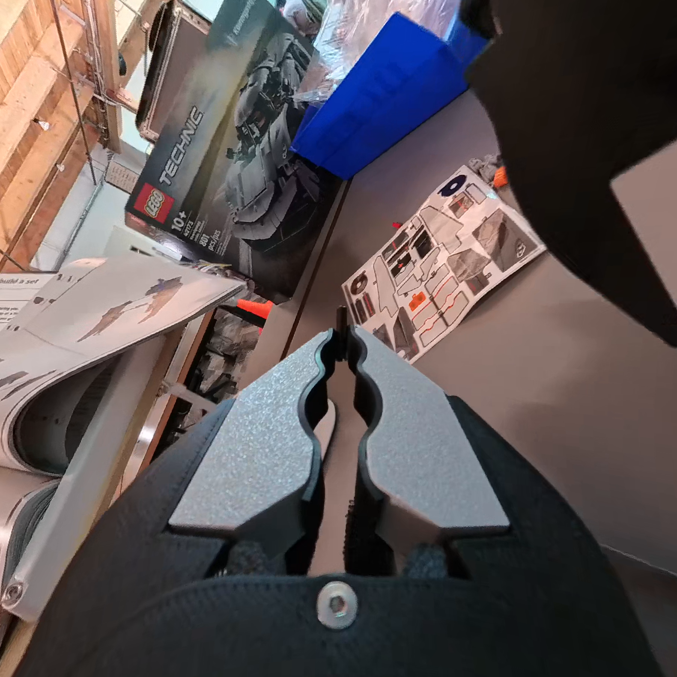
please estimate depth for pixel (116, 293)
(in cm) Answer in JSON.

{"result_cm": 35.6}

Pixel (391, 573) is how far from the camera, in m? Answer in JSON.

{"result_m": 0.197}

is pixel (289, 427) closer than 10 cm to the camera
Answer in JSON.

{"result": true}

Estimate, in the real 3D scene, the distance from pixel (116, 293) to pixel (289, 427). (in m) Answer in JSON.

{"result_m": 0.352}

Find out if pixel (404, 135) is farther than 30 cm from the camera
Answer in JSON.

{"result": true}

